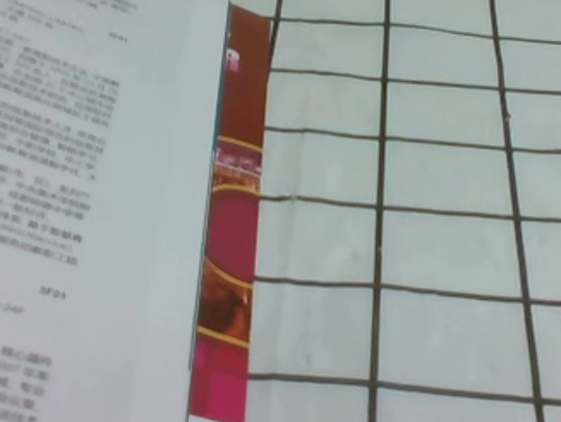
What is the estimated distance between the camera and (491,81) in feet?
1.375

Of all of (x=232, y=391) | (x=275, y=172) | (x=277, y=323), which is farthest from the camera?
(x=275, y=172)

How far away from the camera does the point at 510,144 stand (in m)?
0.387

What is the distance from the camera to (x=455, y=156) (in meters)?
0.380

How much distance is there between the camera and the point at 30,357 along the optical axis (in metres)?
0.286

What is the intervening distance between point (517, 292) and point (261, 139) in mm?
107

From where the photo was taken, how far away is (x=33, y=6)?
38.7cm

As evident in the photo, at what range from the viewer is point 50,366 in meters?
0.283

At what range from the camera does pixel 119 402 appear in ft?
0.899

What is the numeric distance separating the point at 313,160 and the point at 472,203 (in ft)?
0.198

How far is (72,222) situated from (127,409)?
0.235 feet

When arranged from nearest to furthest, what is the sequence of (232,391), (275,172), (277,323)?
1. (232,391)
2. (277,323)
3. (275,172)

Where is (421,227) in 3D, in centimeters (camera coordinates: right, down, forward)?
(4.8, 0.6, 35.1)

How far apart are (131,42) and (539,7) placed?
0.191 m

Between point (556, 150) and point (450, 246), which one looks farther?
point (556, 150)

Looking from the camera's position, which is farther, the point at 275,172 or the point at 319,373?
the point at 275,172

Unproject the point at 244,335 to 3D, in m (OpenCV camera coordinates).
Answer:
(-0.010, 0.036, 0.302)

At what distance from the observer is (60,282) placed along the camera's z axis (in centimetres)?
30.7

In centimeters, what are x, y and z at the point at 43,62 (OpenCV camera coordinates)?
(-8.2, -5.2, 36.6)

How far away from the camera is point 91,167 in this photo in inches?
13.33

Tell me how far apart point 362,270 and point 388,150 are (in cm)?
6.5

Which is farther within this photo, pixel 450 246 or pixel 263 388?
pixel 450 246

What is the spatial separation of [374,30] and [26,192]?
18.6 centimetres
